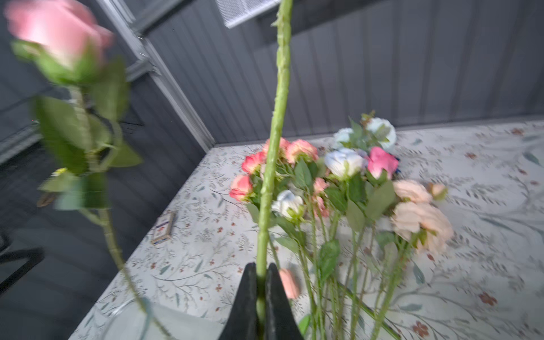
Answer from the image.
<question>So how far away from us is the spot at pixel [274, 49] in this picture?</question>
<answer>roughly 20.0 in</answer>
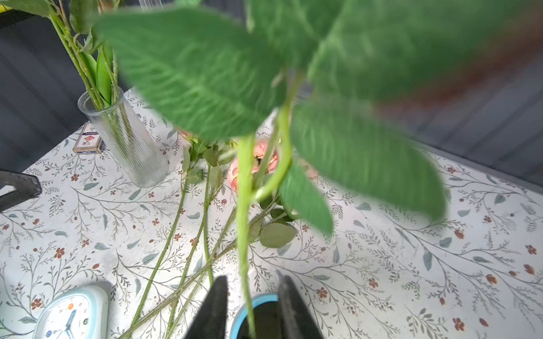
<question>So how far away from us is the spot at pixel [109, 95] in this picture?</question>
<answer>roughly 13.2 in</answer>
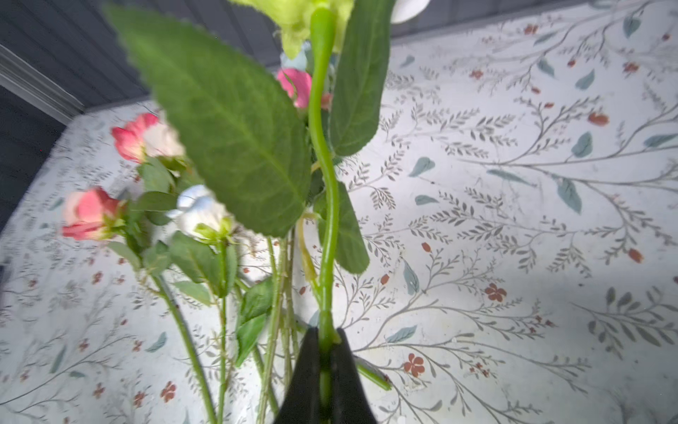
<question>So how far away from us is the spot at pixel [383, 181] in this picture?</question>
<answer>roughly 10.8 in</answer>
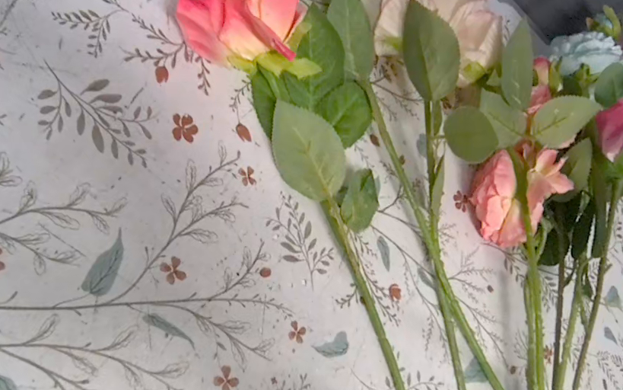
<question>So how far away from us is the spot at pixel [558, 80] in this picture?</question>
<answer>roughly 18.8 in</answer>
